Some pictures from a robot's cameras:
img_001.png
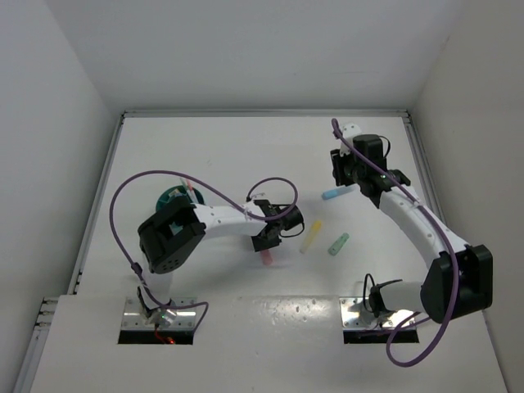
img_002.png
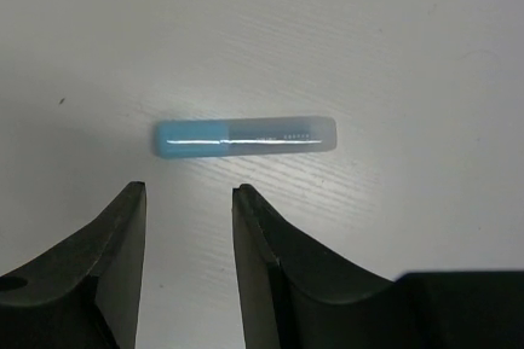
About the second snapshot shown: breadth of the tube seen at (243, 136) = 2.4 cm
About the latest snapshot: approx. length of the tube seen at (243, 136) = 12.0 cm
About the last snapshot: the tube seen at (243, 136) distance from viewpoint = 30.6 cm
